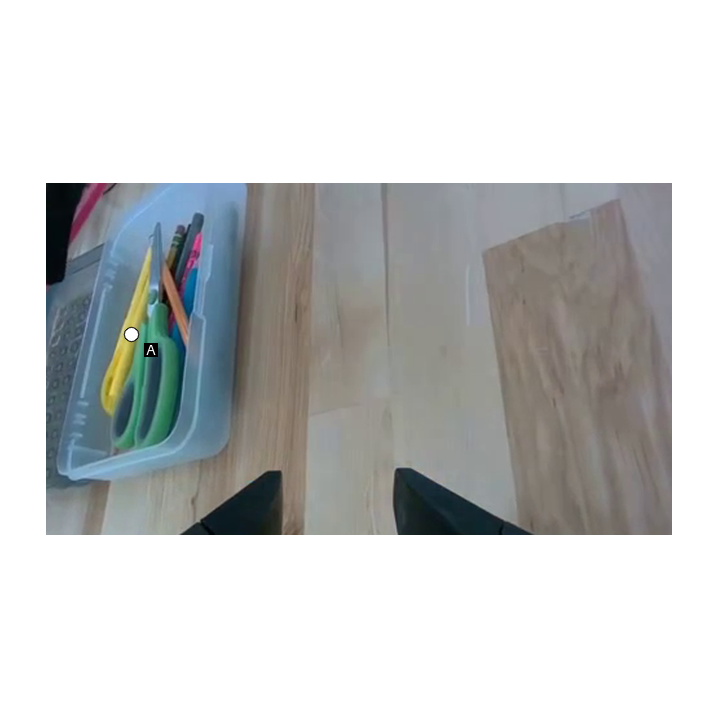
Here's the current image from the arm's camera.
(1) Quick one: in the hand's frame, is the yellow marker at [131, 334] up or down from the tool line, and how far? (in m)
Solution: up: 0.008
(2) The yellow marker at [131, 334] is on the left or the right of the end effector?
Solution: left
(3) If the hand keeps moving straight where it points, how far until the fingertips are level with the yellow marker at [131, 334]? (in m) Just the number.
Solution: 0.211
